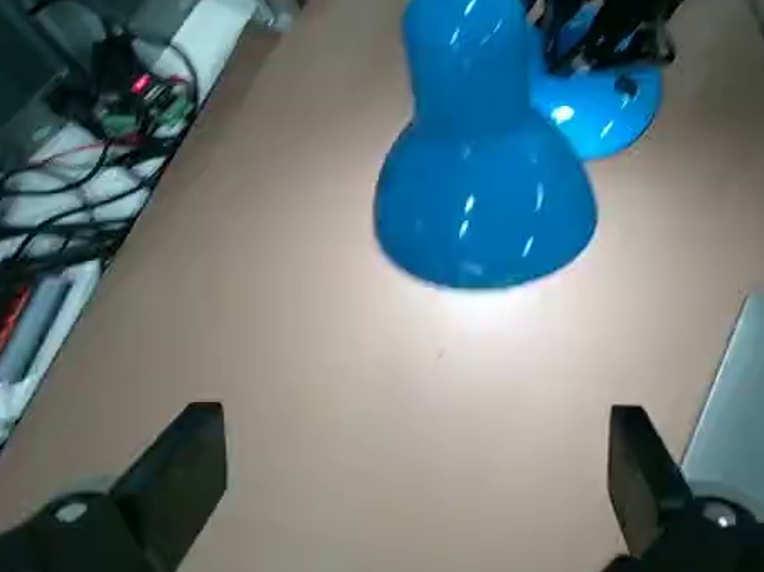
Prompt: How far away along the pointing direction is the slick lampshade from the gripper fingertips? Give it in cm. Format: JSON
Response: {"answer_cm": 14}

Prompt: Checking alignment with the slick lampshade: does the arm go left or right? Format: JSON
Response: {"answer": "right"}

